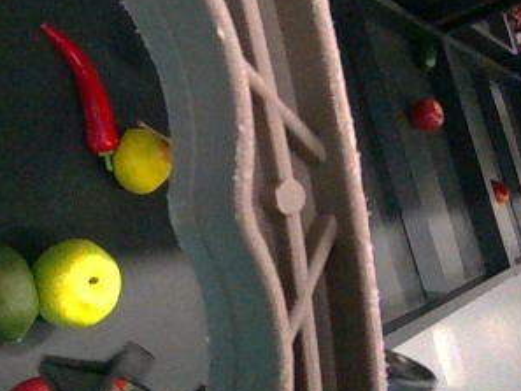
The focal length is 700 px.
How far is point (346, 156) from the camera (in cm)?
7.2
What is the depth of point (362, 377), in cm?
7.1
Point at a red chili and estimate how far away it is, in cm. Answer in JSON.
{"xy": [85, 88], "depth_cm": 71.3}
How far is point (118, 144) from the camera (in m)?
0.732
